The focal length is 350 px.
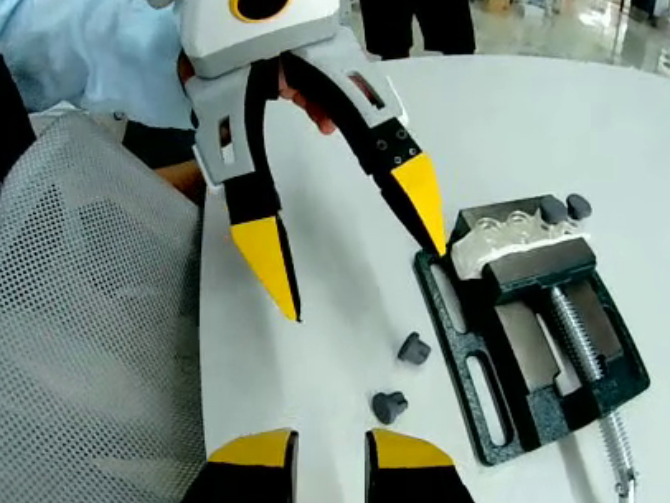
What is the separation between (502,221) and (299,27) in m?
0.161

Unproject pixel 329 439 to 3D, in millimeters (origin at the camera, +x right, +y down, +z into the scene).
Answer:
(-3, 104, 173)

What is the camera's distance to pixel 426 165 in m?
0.160

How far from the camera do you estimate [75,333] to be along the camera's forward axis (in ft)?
0.590

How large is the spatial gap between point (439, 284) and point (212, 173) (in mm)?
160

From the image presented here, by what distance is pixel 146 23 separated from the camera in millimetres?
173

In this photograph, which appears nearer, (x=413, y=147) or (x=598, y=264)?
(x=413, y=147)

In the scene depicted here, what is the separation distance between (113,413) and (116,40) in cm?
25.5

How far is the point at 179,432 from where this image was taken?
20.5cm

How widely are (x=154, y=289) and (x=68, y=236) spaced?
0.079 meters

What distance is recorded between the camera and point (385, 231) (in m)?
0.264

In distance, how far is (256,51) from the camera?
5.78 inches

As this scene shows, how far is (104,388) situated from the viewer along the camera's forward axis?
0.600 ft

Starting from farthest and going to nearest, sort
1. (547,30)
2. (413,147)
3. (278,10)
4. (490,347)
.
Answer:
(547,30) → (490,347) → (413,147) → (278,10)

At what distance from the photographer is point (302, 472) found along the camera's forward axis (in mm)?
162

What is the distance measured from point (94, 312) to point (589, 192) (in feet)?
1.423

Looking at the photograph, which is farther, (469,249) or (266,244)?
(469,249)

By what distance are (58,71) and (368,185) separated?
0.906 ft

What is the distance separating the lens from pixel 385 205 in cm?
28.2

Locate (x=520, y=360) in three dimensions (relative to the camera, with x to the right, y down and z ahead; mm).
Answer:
(101, 58, 163)

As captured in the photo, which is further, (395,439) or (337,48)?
(337,48)

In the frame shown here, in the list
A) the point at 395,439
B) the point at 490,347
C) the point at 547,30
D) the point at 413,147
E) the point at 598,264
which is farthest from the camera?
the point at 547,30

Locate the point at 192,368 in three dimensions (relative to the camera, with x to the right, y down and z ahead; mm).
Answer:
(-109, 89, 239)
